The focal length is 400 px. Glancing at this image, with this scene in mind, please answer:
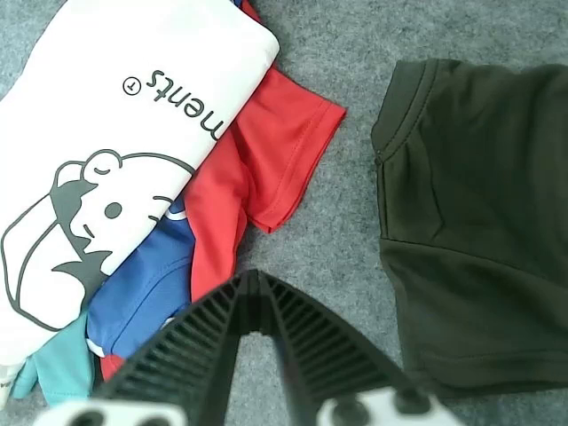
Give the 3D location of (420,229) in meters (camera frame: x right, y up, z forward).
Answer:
(0.087, -0.010, 0.253)

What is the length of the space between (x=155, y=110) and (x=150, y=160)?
33 millimetres

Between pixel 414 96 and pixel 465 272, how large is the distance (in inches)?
4.47

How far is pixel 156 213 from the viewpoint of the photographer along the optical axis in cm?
24.3

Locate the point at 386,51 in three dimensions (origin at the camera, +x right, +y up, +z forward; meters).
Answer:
(0.073, 0.113, 0.281)

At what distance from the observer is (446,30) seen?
0.277m

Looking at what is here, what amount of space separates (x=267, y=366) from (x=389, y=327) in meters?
0.085

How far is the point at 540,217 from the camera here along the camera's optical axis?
24.5cm

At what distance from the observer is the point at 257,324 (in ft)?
0.396

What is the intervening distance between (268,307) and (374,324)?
0.171 metres

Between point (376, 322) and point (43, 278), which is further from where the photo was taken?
point (376, 322)

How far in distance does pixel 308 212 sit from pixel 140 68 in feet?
0.473

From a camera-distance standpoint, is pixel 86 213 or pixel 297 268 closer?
pixel 86 213

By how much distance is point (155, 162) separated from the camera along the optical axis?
0.245 m

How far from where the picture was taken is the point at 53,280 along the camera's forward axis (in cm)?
23.6

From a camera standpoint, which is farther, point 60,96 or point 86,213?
point 60,96

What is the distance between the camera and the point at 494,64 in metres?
0.272

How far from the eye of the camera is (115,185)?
0.242m

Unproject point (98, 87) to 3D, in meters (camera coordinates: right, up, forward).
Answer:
(-0.117, 0.081, 0.257)

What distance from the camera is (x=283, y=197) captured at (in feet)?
0.889

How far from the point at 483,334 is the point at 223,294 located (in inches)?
8.17
